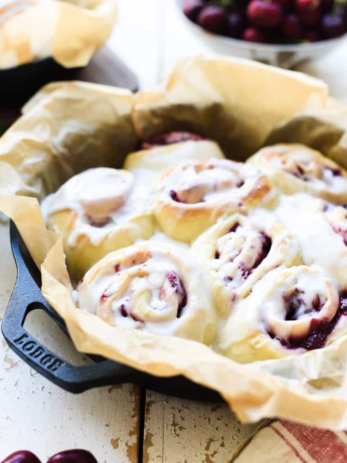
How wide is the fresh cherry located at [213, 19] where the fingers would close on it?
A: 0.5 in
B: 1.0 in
B: 1.0 in
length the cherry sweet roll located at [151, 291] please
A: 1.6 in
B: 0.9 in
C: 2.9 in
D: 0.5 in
C: 2.9 in
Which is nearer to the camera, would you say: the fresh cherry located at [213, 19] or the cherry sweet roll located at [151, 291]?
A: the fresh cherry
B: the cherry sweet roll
B: the cherry sweet roll
